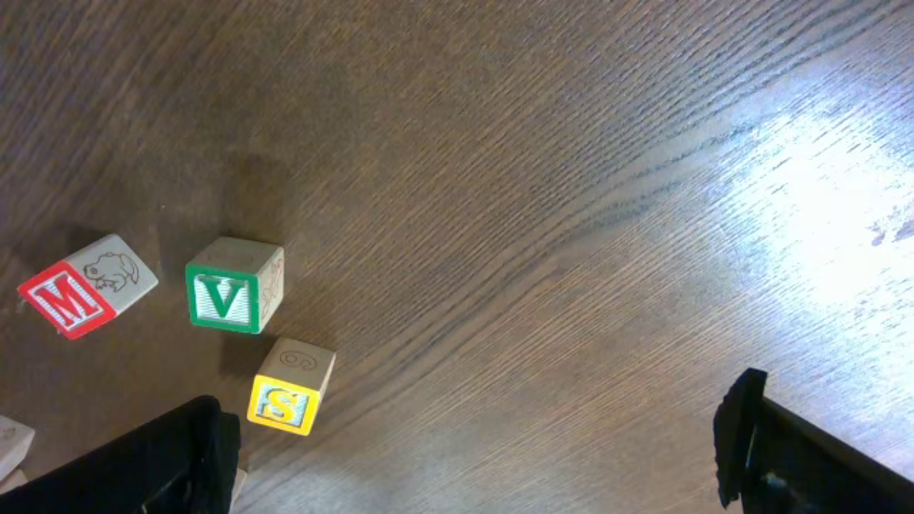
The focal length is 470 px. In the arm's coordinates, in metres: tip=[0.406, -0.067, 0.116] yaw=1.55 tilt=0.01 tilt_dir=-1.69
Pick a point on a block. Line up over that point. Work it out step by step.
Block: at (80, 293)
Where the gripper would land: (458, 219)
Error right in the picture ≈ -0.158 m
Error up in the picture ≈ -0.022 m
Picture right, in the arm's axes = (cos(yaw), sin(yaw)) = (cos(1.55), sin(1.55)) = (0.021, 1.000)
Picture up, in the arm's axes = (-sin(yaw), cos(yaw)) = (-1.000, 0.021)
Move = error right * picture right + error up * picture up = -0.158 * (0.021, 1.000) + (-0.022) * (-1.000, 0.021) = (0.019, -0.158) m
Goal = tip + move = (0.406, -0.067) + (0.019, -0.158) = (0.425, -0.225) m
Distance to move = sqrt(0.019^2 + (-0.158)^2) = 0.159 m
Already lined up (within 0.02 m)? 0.159 >= 0.02, so no
